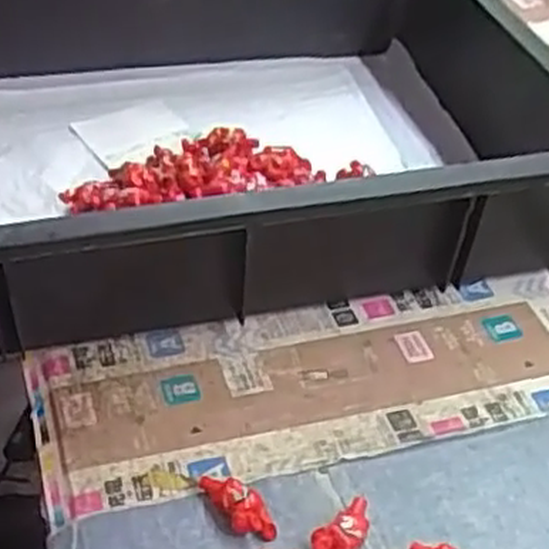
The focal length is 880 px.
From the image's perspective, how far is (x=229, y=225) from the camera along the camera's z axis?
1.435 feet

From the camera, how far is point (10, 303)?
17.22 inches

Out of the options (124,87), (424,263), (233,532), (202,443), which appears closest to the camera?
(233,532)

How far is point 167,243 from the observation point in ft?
1.421

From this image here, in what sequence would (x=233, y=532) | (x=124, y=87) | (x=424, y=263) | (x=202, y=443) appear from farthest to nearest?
(x=124, y=87)
(x=424, y=263)
(x=202, y=443)
(x=233, y=532)

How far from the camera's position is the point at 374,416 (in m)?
0.456

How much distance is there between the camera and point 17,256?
0.410 metres

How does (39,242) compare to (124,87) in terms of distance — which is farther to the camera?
(124,87)

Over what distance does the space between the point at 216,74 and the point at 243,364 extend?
298mm

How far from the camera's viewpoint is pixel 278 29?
69.9 centimetres

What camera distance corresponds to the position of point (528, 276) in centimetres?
54.4

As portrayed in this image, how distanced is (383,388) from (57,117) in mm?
333

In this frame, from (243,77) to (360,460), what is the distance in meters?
0.369

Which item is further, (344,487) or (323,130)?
(323,130)

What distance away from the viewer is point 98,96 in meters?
0.674

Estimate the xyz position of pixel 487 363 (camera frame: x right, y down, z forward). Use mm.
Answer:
(116, 49, 489)

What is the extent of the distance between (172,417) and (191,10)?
349 millimetres

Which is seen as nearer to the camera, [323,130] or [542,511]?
[542,511]

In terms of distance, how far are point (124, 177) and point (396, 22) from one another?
26.6 centimetres

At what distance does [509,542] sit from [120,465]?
18.7cm

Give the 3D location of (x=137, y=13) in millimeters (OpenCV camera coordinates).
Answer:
(-100, -186, 663)

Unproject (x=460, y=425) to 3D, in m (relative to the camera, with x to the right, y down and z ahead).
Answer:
(0.095, 0.078, 0.453)

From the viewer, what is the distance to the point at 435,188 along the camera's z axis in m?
0.458
